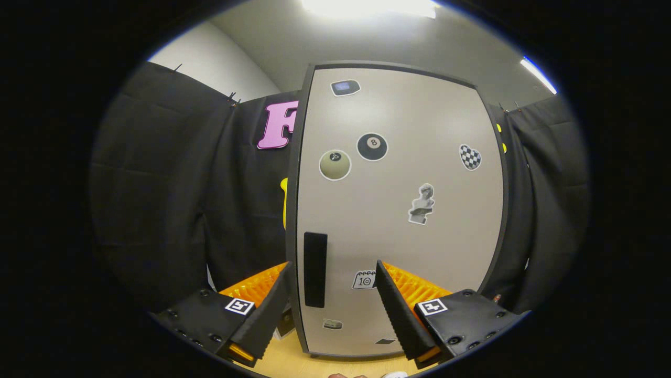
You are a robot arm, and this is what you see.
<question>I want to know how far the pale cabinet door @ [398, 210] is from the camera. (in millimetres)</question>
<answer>Looks like 229 millimetres.</answer>
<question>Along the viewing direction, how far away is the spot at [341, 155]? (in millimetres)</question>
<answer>Depth: 239 millimetres.</answer>
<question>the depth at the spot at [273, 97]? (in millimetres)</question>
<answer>Looks like 837 millimetres.</answer>
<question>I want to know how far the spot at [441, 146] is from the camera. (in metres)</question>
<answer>Depth: 0.22 metres.</answer>
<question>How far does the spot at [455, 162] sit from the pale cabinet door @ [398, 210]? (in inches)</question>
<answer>Best guess: 5 inches.</answer>
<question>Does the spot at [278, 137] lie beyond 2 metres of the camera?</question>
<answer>no</answer>
